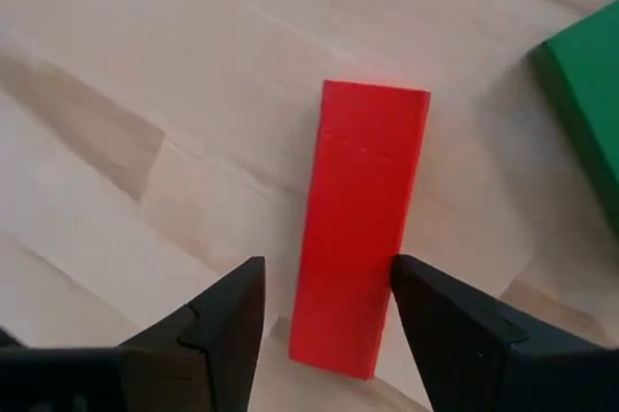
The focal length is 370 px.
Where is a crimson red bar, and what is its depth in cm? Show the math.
Pixel: (365, 218)
Edges: (339, 373), (377, 85)
Span in pixels = √((377 - 339)² + (373 - 85)²) = 290 px
Actual span ≈ 8.8 cm
Depth = focal length · actual span / span in pixels = 370 · 8.8 / 290 = 11.2 cm
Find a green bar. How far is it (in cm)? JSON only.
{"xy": [614, 137], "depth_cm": 9.0}
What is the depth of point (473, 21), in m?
0.10
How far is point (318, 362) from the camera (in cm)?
11.9
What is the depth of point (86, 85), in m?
0.14
